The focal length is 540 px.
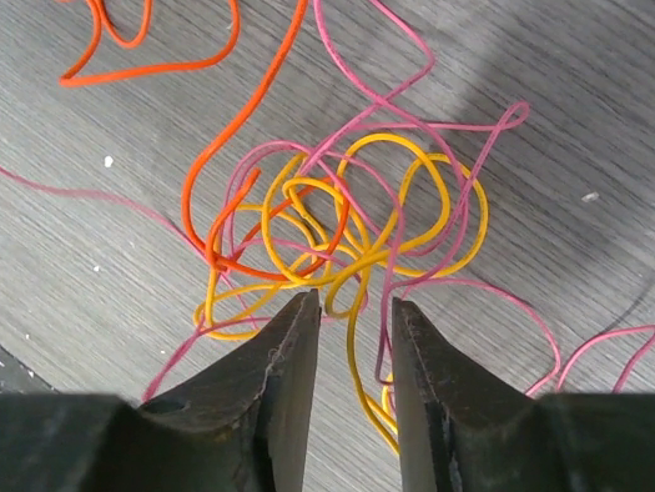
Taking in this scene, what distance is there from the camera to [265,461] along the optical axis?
0.073 metres

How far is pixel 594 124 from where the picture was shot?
0.424 ft

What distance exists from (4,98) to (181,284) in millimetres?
103

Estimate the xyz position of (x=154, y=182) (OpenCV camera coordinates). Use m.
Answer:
(-0.066, -0.024, 0.211)

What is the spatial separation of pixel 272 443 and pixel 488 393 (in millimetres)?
33

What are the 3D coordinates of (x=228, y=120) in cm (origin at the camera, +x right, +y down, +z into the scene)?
(-3.2, -4.1, 18.0)

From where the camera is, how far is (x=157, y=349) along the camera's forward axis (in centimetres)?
26.6

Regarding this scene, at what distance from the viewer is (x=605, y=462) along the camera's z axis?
0.102 feet

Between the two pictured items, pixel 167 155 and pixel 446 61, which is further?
pixel 167 155

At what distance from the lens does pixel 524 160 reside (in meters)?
0.141

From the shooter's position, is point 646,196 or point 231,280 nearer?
point 646,196

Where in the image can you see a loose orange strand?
[112, 9]

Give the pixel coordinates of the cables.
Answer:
(356, 212)

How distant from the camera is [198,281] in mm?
228

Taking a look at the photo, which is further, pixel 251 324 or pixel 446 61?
pixel 251 324

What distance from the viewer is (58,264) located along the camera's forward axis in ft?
0.884

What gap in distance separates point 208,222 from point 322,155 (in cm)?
6.2

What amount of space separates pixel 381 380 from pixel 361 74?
11.4 centimetres

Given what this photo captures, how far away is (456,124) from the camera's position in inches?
5.69
